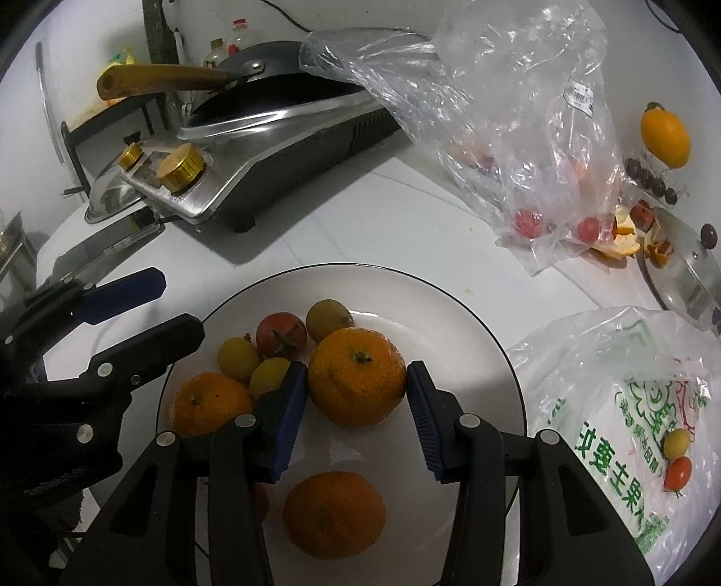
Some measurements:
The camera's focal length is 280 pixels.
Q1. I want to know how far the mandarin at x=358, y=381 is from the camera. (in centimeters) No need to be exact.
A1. Approximately 10 centimeters.

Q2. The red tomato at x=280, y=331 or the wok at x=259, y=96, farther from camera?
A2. The wok is the farther one.

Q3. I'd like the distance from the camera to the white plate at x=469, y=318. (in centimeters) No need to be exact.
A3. It's roughly 13 centimeters from the lens.

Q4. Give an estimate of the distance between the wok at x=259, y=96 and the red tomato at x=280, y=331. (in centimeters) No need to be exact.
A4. I'd say 29 centimeters.

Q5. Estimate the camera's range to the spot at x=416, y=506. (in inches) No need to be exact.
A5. The depth is 4 inches.

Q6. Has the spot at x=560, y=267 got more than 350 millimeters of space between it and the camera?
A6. no

